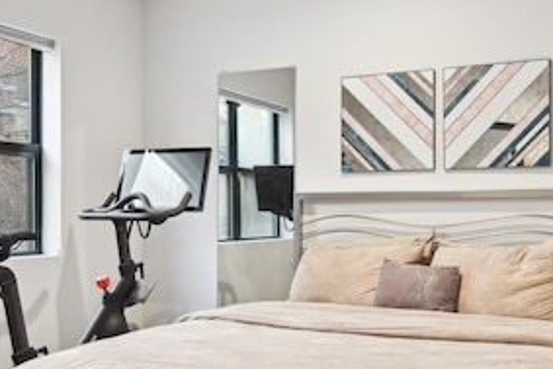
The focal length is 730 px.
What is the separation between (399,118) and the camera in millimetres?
3980

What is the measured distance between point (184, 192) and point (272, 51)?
1030 millimetres

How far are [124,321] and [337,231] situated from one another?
127cm

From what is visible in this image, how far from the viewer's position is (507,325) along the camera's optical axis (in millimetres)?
2822

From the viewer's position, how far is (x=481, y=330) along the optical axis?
2.67 m

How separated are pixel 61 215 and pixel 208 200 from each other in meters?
0.89

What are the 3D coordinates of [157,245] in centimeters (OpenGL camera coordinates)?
(-77, -40, -472)

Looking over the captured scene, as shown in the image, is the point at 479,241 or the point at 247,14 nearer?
the point at 479,241

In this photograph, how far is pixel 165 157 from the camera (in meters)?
4.20

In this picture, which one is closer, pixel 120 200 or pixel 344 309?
pixel 344 309

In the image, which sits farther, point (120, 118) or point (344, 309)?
point (120, 118)

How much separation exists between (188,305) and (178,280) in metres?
0.18

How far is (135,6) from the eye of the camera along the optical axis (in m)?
4.86

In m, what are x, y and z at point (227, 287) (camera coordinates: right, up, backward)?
(-0.30, -0.64, -4.46)

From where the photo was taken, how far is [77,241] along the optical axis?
427 cm

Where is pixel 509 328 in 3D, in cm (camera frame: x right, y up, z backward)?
(88, -55, -270)

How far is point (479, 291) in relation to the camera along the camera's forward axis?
10.7 feet

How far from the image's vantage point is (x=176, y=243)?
15.3 feet

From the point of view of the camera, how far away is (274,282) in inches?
167

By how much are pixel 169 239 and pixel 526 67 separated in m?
2.37

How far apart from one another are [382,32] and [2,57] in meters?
2.07
